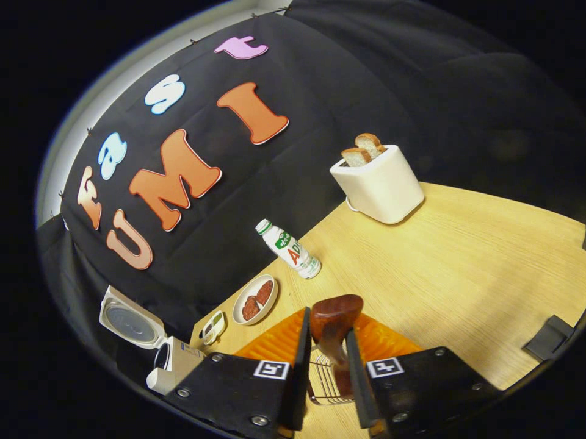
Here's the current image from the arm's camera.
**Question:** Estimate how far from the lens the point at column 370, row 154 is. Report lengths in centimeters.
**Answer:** Around 34.3 cm.

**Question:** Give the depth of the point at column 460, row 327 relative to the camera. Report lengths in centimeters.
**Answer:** It's 13.0 cm away.

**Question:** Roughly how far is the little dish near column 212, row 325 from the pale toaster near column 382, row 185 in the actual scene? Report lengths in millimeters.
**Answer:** My estimate is 760 mm.

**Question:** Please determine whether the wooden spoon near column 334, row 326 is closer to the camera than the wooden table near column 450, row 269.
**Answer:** Yes

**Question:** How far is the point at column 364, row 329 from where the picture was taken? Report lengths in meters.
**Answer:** Roughly 0.097 m from the viewpoint.

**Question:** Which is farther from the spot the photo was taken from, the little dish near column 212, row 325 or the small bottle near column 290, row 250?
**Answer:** The little dish lies farther out.

